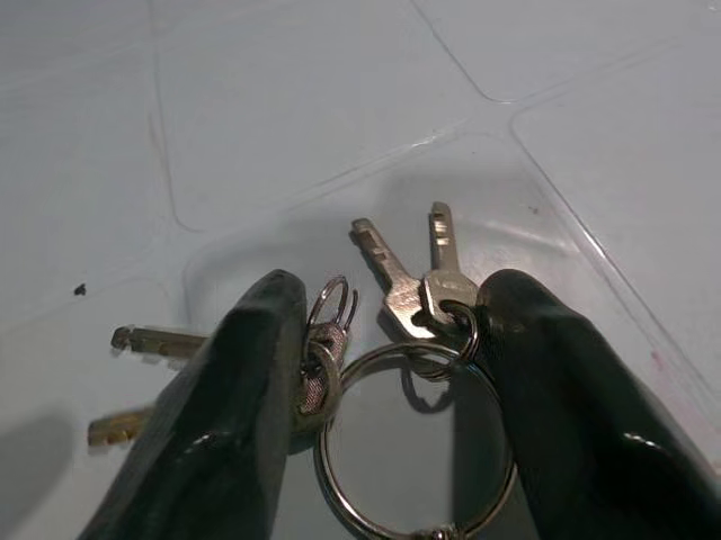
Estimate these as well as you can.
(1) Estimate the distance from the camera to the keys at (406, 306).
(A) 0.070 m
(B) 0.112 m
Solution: B
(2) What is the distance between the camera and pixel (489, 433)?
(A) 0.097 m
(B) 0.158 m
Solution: A
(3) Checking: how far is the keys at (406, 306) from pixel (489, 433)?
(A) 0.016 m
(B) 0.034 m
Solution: B
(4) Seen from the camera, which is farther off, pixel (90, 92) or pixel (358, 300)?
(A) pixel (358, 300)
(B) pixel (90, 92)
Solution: B
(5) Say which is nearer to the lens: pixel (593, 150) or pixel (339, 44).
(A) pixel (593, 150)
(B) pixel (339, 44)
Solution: A
